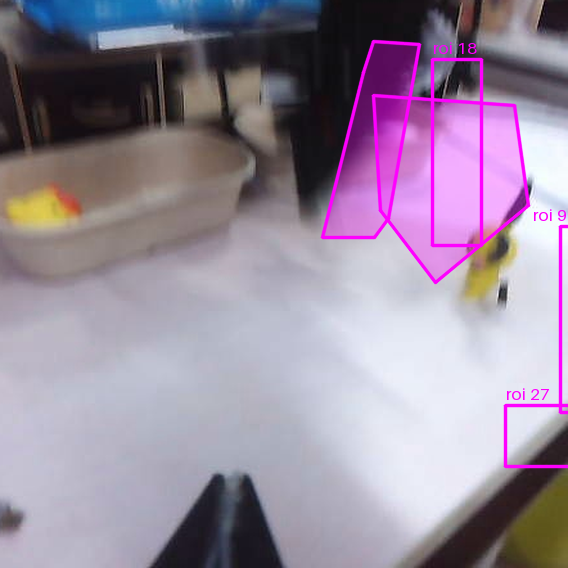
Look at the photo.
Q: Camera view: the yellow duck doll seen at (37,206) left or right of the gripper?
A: Left.
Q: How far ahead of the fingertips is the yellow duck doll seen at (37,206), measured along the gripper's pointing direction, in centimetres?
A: 26.8 centimetres.
